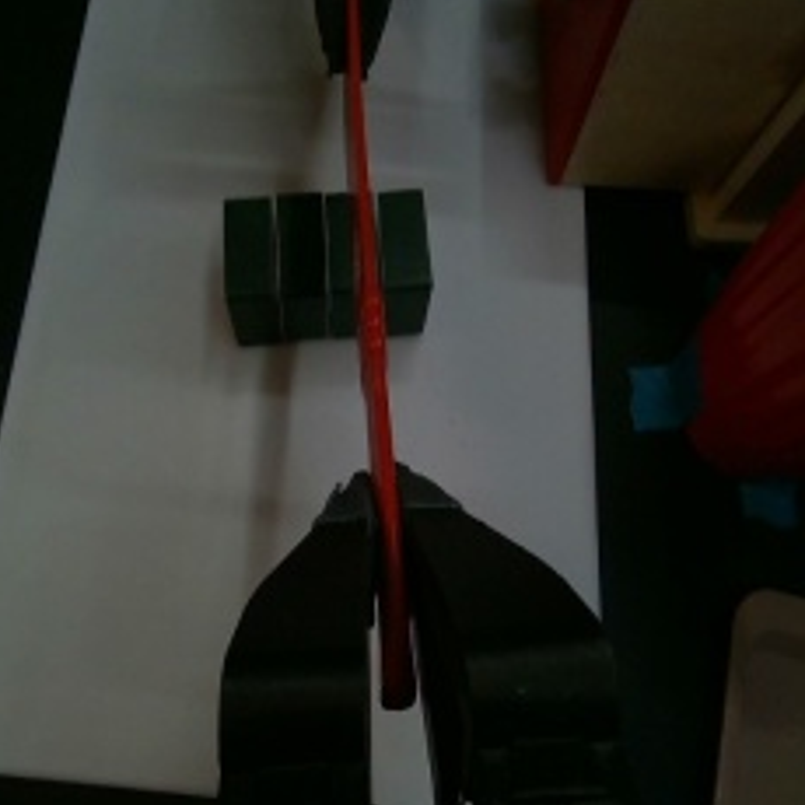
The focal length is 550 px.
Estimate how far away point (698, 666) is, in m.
0.254
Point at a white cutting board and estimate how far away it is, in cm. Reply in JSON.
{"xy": [152, 470], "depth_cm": 25.6}
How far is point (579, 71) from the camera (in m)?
0.261
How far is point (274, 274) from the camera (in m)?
0.236
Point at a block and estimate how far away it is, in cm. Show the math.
Location: (250, 236)
Opposite edges: (224, 274), (273, 270)
Span in pixels = sqrt((273 - 224)**2 + (274 - 270)**2) = 49 px
True span ~ 2.1 cm
Depth = focal length * true span / span in pixels = 550 * 2.1 / 49 = 23.6 cm
